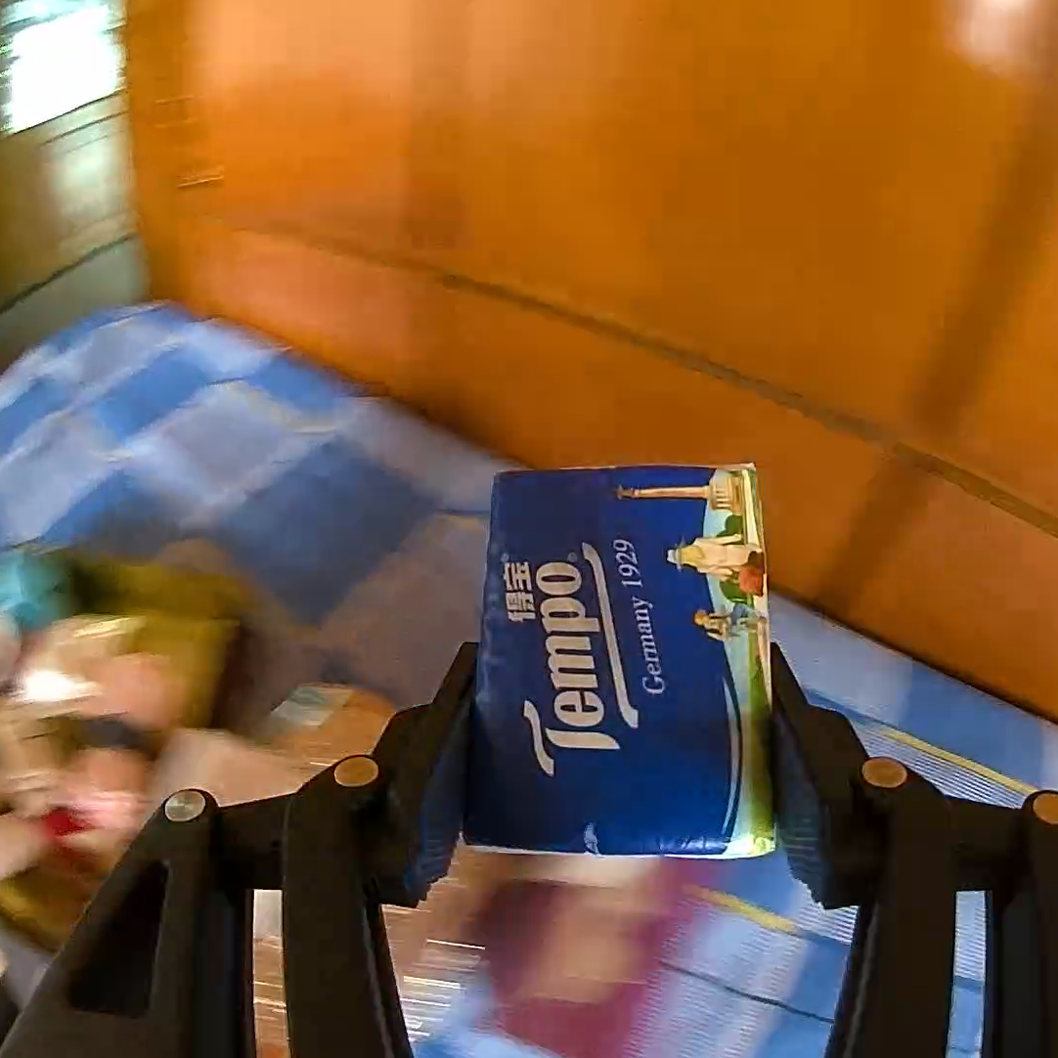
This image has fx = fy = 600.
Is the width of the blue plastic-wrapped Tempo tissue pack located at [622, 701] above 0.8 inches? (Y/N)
Y.

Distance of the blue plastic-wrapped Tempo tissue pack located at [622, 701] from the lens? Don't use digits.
Four inches.

